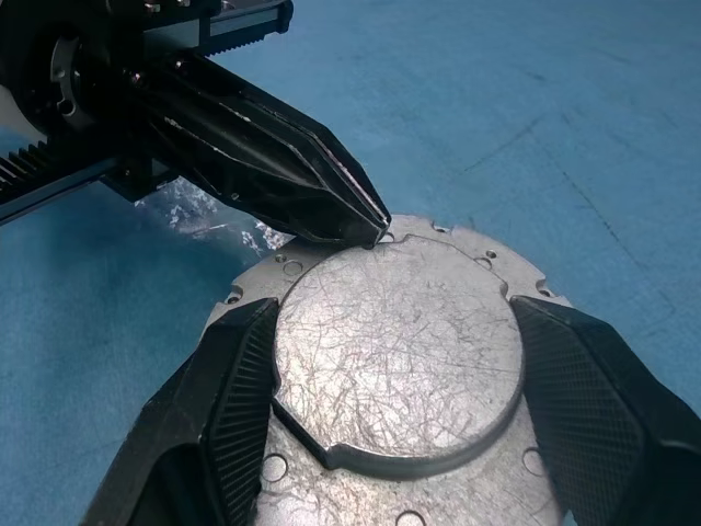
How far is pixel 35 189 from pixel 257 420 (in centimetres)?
7.3

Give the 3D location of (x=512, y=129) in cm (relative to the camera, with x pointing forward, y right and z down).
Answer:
(22.9, 8.9, -7.1)

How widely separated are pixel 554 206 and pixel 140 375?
18.3cm

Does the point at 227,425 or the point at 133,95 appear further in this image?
the point at 133,95

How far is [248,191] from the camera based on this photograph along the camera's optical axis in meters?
0.109

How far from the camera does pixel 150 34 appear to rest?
0.103 meters

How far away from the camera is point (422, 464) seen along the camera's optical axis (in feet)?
0.251

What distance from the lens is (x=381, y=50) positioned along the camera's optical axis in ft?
0.915

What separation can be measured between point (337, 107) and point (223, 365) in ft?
0.641

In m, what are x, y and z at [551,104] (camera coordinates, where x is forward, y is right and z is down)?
(0.244, 0.118, -0.090)

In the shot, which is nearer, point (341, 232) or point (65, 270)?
point (341, 232)

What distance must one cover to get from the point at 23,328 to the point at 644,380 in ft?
0.612

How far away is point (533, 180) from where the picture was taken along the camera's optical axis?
0.205 meters

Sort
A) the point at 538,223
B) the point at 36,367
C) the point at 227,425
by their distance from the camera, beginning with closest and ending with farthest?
the point at 227,425
the point at 36,367
the point at 538,223

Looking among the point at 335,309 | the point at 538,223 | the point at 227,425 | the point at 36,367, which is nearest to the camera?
the point at 227,425

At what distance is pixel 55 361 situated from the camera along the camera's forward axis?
0.147 metres

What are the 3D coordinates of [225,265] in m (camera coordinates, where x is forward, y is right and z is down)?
(0.172, -0.048, 0.001)

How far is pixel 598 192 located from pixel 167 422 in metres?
0.208

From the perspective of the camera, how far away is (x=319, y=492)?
77 mm

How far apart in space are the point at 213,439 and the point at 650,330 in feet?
0.529

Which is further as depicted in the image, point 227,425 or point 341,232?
point 341,232

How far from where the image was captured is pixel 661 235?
0.185m

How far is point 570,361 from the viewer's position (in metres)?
0.077
